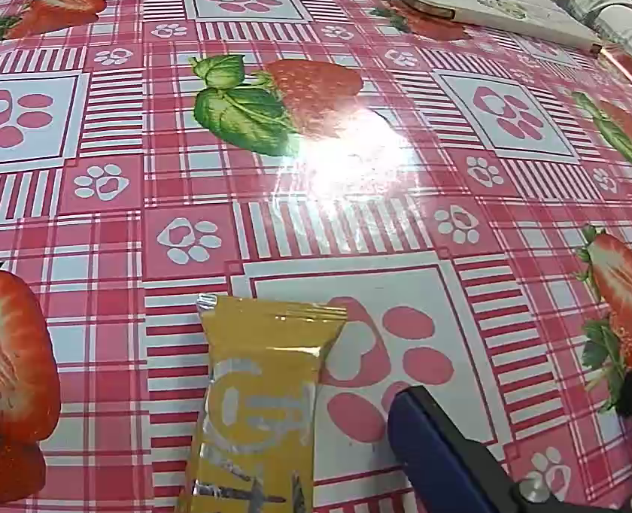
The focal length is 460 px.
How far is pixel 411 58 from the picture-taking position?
0.25 metres

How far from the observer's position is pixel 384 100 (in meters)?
0.21

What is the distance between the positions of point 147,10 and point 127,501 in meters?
0.26

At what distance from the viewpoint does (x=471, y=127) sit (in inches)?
8.46

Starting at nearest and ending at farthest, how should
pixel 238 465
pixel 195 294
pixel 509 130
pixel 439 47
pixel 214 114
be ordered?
pixel 238 465 → pixel 195 294 → pixel 214 114 → pixel 509 130 → pixel 439 47

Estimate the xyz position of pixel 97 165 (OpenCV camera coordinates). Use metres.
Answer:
(-0.078, -0.034, 0.152)

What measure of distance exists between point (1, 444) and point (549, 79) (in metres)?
0.36

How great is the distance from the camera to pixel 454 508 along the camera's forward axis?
80 millimetres

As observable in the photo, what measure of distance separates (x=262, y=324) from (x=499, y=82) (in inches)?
9.03

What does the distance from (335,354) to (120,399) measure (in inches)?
2.34

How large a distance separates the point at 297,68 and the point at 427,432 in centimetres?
18.0

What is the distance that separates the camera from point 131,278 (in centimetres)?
12.7

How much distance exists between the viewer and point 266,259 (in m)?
0.14

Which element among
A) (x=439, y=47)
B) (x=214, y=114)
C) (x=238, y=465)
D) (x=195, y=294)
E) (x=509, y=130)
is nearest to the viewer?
(x=238, y=465)

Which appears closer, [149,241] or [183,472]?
[183,472]

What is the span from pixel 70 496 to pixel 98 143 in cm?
12.8

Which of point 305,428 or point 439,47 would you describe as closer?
point 305,428

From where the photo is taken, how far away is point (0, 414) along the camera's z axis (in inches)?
3.67

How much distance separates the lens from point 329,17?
266mm

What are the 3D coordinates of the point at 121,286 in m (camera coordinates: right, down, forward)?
(-0.056, 0.009, 0.125)

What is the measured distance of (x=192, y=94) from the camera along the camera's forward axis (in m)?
0.19

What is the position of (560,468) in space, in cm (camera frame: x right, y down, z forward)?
(8.2, 6.3, 12.0)

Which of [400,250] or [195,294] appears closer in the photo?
[195,294]
